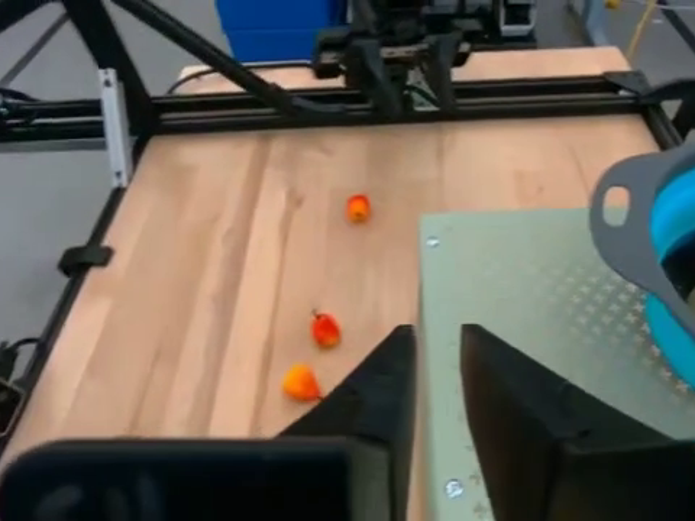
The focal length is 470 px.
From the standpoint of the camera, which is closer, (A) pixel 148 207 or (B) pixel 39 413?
(B) pixel 39 413

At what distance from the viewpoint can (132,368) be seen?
487 millimetres

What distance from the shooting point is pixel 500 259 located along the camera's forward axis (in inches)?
13.01

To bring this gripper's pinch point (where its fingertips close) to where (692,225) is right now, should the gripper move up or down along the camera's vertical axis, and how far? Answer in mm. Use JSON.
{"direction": "up", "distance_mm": 42}

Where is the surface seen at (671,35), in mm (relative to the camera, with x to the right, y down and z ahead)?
(1748, -1219, 2358)

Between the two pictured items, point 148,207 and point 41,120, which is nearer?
point 148,207

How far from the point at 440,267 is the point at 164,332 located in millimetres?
321

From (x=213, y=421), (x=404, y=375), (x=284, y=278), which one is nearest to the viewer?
(x=404, y=375)

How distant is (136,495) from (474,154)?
642mm

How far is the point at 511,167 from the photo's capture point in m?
0.60

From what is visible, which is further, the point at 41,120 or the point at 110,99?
the point at 41,120

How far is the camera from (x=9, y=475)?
1.47 inches

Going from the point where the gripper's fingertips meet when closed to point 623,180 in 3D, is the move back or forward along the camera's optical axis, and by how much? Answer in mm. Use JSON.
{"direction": "forward", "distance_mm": 148}

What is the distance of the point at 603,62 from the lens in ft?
2.37

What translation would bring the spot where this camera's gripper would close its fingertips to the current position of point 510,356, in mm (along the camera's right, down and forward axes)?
(9, -2, -25)

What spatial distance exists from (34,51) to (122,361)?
2.95 m

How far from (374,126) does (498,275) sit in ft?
1.39

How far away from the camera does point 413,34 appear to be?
0.48 metres

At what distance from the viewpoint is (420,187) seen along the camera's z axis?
59.9 centimetres

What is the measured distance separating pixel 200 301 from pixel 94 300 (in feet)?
0.40

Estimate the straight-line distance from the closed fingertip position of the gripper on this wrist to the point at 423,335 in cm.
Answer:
20.5

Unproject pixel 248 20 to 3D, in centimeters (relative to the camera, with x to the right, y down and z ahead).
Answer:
(-44.1, -108.0, 214.6)

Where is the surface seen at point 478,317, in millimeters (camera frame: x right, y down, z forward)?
(87, 38, 303)

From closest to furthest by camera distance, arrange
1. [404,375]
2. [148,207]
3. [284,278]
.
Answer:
[404,375]
[284,278]
[148,207]

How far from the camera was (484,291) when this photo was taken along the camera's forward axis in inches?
12.42

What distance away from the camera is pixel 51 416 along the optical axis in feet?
1.53

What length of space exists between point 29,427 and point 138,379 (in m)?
0.10
